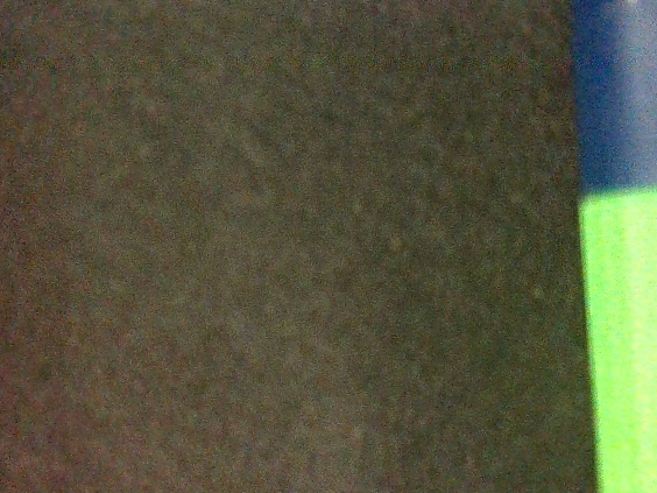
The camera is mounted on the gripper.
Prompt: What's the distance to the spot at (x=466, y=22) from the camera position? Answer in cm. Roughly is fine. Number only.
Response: 6

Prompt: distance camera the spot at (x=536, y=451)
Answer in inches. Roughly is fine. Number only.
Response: 2

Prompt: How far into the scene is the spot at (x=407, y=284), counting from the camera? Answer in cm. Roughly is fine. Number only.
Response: 6

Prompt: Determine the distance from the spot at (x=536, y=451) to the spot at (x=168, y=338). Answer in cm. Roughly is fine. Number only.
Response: 3

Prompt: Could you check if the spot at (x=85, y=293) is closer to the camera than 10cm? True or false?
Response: true

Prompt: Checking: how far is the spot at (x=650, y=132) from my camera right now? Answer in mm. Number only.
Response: 44

